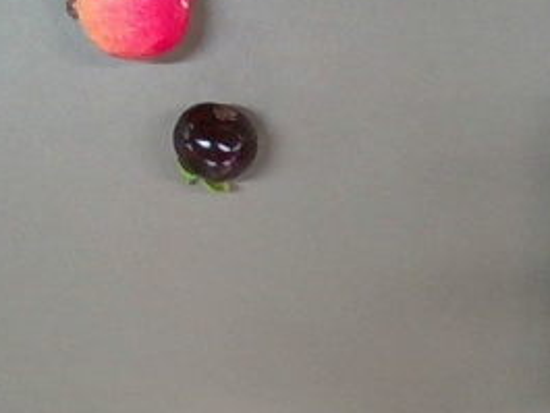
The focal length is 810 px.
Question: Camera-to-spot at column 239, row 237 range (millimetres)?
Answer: 640 mm

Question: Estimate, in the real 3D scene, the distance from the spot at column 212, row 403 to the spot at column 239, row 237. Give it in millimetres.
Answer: 145 mm

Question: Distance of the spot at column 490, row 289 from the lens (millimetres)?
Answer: 628 mm

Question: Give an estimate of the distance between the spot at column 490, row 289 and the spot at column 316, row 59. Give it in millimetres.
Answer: 225 mm

